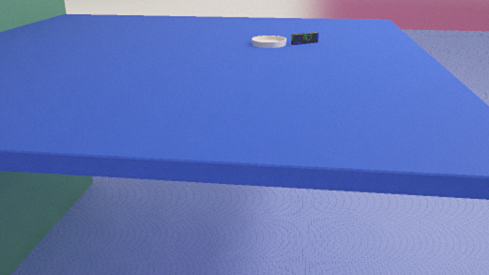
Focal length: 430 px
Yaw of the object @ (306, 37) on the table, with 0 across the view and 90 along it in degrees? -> 26°
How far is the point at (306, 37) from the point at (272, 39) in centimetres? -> 9.3 centimeters
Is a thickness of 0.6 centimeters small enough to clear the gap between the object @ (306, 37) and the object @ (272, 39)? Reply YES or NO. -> YES
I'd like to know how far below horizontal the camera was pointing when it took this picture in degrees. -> 24°
